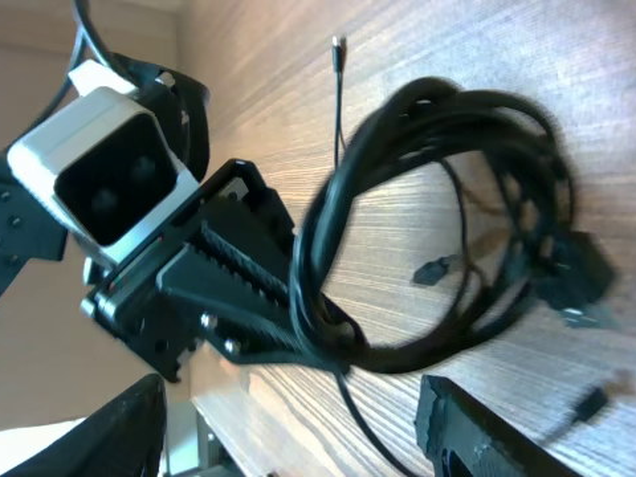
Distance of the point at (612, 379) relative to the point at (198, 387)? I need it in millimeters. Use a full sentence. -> From the point at (198, 387) to the point at (612, 379) it is 765 millimetres.
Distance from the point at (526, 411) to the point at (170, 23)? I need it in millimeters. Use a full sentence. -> The estimated distance from the point at (526, 411) to the point at (170, 23) is 890 millimetres.
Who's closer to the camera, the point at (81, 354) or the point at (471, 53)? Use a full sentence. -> Out of the point at (81, 354) and the point at (471, 53), closest to the camera is the point at (471, 53).
